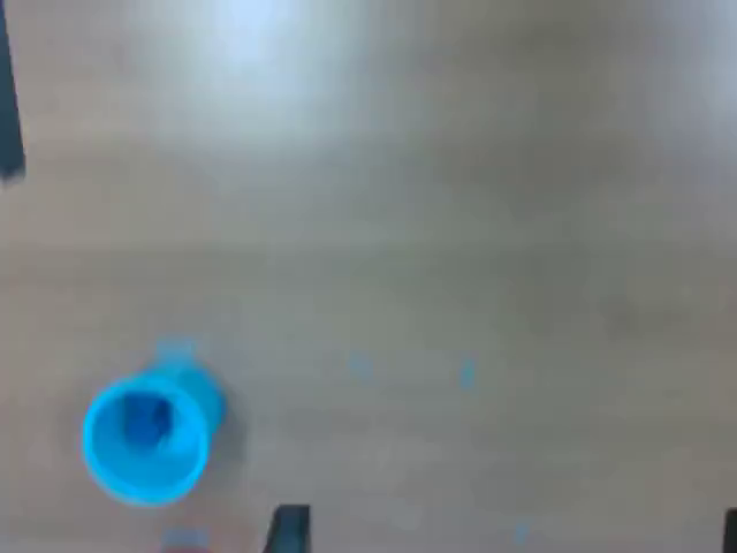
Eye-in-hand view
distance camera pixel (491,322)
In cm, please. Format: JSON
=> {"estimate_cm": 58.8}
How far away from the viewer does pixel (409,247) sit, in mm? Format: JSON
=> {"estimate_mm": 577}
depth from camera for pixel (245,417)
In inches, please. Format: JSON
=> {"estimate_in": 24.5}
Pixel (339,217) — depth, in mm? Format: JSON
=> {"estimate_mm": 574}
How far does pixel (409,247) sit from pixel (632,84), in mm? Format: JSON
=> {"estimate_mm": 209}
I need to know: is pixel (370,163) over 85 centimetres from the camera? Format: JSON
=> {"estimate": false}
